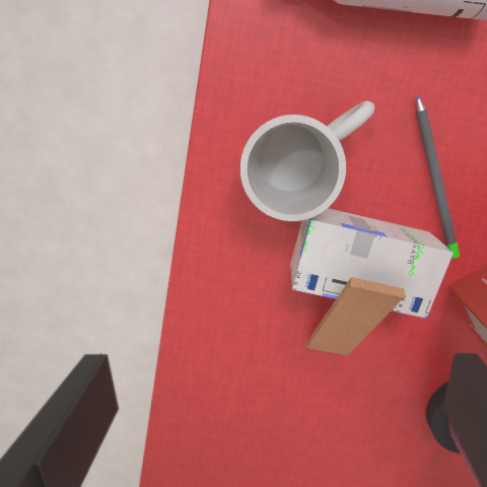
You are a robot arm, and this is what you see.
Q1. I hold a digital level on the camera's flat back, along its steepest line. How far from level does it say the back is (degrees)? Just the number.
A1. 20

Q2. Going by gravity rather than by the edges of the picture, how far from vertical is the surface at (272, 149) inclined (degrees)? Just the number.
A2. 90

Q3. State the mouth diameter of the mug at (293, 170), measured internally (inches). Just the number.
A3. 2.5

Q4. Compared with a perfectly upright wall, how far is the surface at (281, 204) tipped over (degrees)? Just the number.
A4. 3

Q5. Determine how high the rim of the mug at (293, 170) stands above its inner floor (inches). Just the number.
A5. 2.4

